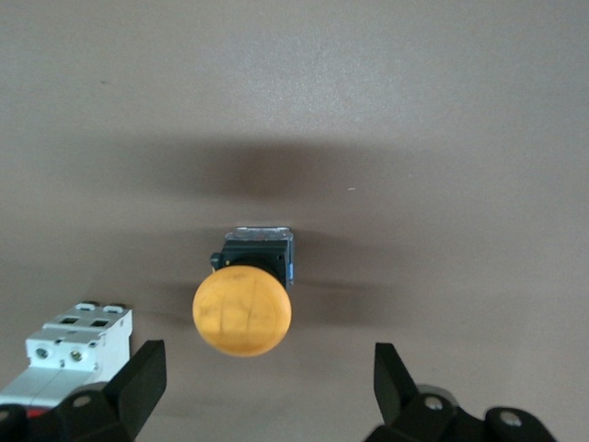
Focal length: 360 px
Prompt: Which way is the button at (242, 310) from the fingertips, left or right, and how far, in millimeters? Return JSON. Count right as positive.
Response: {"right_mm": -10}

